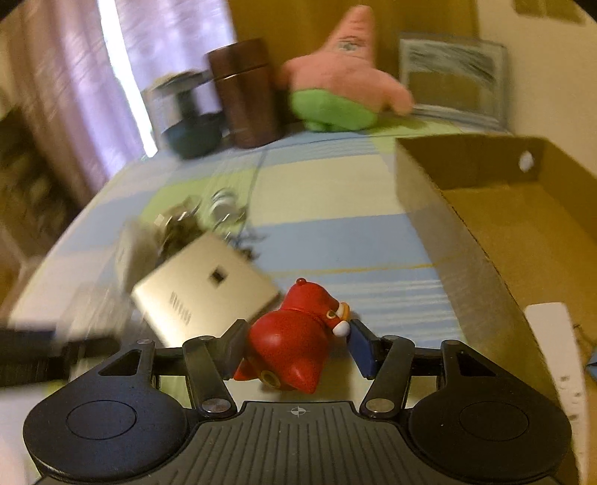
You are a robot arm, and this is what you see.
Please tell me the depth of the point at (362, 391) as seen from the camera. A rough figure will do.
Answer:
approx. 15 centimeters
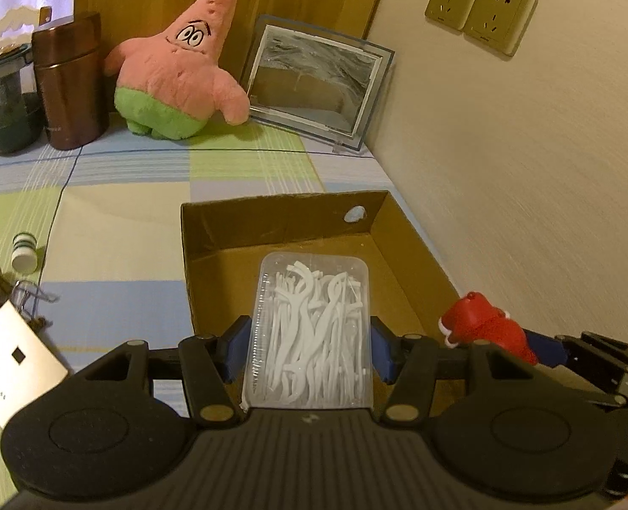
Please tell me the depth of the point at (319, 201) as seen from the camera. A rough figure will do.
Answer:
approx. 30 centimeters
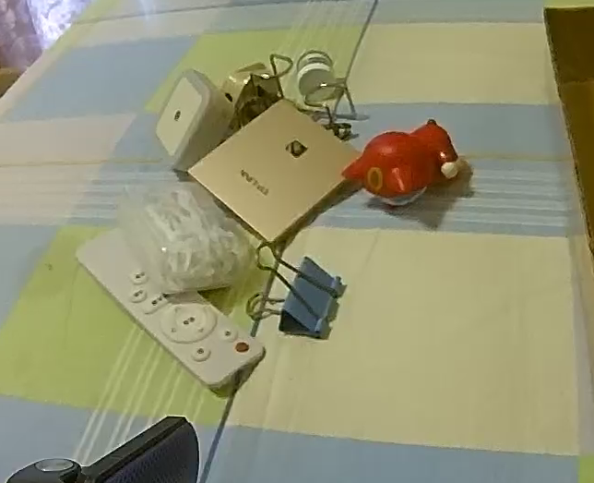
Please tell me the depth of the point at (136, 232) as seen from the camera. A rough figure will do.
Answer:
approx. 42 centimeters
